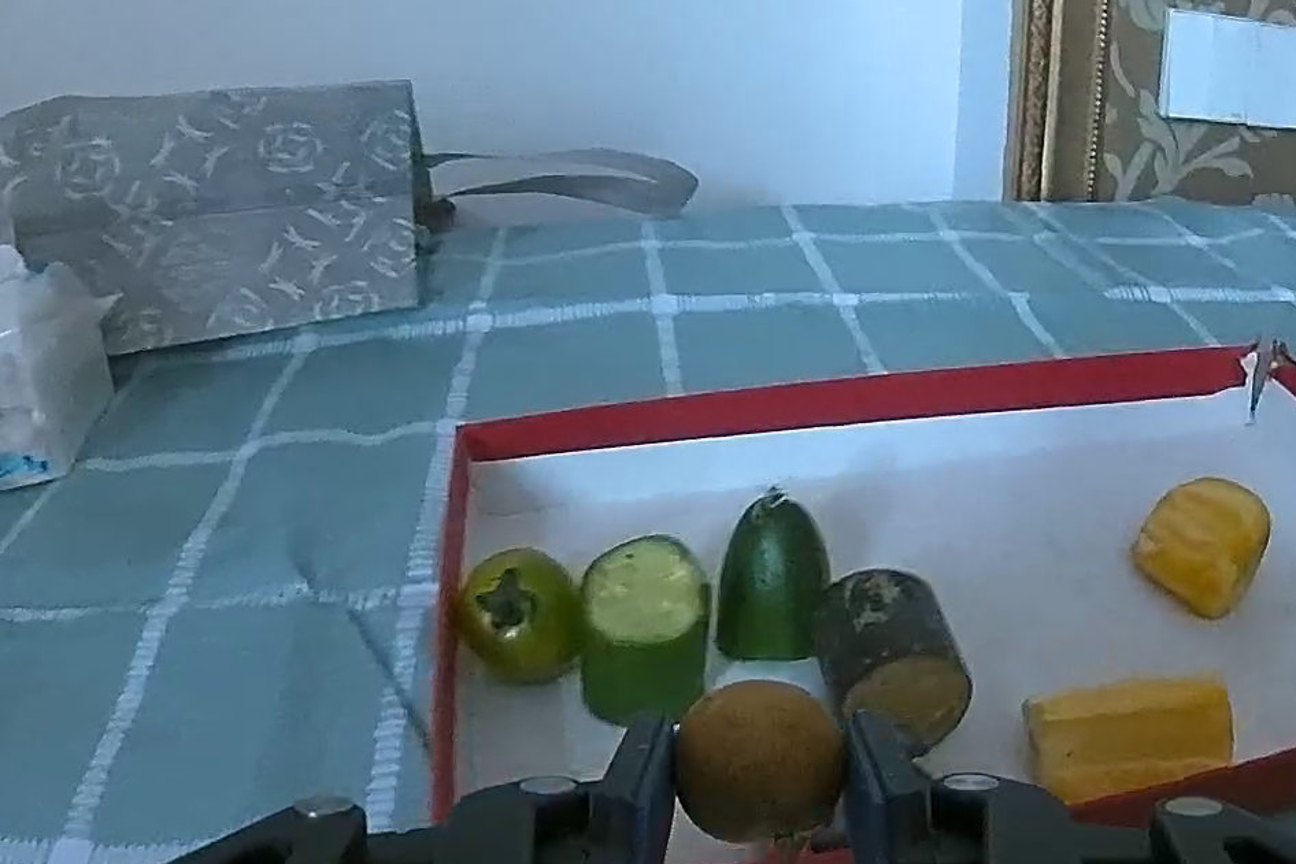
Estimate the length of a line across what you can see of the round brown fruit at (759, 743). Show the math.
Real span ≈ 2.2 cm
Edge pixels: (759, 681), (759, 841)
Span in the image = 841 - 681 = 160 px
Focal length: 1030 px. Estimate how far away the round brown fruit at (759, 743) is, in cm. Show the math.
Depth = focal length × real span / span in the image = 1030 × 2.2 / 160 = 14.2 cm
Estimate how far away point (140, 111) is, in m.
0.419
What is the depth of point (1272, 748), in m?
0.249
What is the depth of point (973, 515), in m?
0.342
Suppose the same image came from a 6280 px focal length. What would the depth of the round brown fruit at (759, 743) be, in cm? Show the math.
Depth = focal length × real span / span in the image = 6280 × 2.2 / 160 = 86.4 cm
